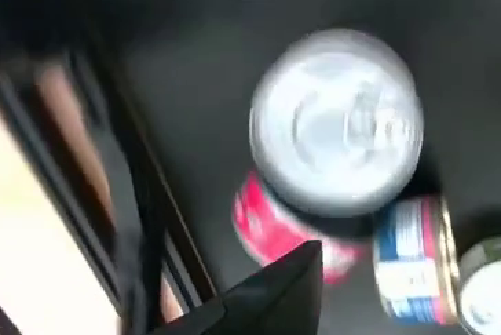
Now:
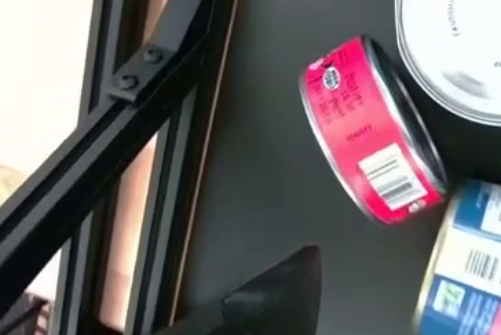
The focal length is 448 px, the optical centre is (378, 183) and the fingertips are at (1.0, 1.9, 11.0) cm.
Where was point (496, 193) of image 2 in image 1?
[399, 221]
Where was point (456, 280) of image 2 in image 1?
[400, 299]
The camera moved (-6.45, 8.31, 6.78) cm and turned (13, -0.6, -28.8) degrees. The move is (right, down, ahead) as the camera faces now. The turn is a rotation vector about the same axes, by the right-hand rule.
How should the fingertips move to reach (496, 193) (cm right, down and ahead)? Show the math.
Match in image 1: (399, 221)
Lens distortion: small
Without the rotation = (399, 221) rotated by (-13, 0.6, 28.8) degrees = (357, 330)
Shift in x = 357 - 496 = -139 px
Pixels from centre = 357 - 378 = -21 px
Depth = (focal length · move right - pixels from centre · move ahead) / shift = (448 · (-6.45) - (-21) · 6.78) / (-139) = (-2889.6 - (-142.38)) / (-139) = -2747.22 / (-139) = 19.8 cm
Right of the camera = (x - centre x) · depth / focal length = (496 - 378) · 19.8 / 448 = 5.2 cm
Down from the camera = (y - centre y) · depth / focal length = (193 - 183) · 19.8 / 448 = 0.4 cm
Offset = (right, down, depth) - fingertips = (5.2, 0.4, 19.8) - (1.0, 1.9, 11.0) = (4.2, -1.5, 8.8) cm
Between the fingers? no
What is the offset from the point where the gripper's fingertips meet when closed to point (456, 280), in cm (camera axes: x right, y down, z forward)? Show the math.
Match in image 1: (400, 299)
Lens distortion: small
Without the rotation = (400, 299) rotated by (-13, 0.6, 28.8) degrees = (316, 409)
Shift in x = 316 - 456 = -140 px
Pixels from centre = 316 - 378 = -62 px
Depth = (focal length · move right - pixels from centre · move ahead) / shift = (448 · (-6.45) - (-62) · 6.78) / (-140) = (-2889.6 - (-420.36)) / (-140) = -2469.24 / (-140) = 17.6 cm
Right of the camera = (x - centre x) · depth / focal length = (456 - 378) · 17.6 / 448 = 3.1 cm
Down from the camera = (y - centre y) · depth / focal length = (280 - 183) · 17.6 / 448 = 3.8 cm
Offset = (right, down, depth) - fingertips = (3.1, 3.8, 17.6) - (1.0, 1.9, 11.0) = (2.1, 1.9, 6.6) cm
Between the fingers? no
